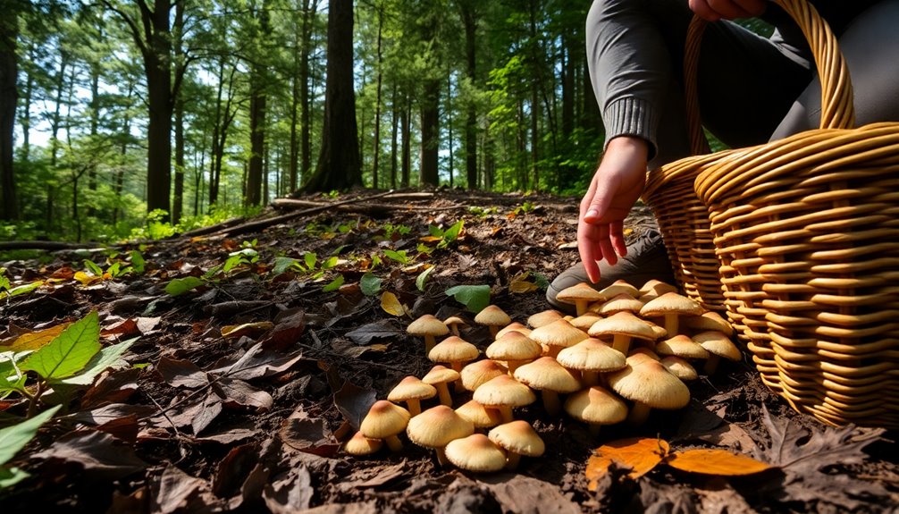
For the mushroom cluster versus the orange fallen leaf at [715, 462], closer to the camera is the orange fallen leaf.
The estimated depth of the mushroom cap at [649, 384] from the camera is 15 inches.
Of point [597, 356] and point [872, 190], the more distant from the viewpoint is point [597, 356].
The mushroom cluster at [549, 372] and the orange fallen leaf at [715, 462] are 5 inches apart.
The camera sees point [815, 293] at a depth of 14 inches.
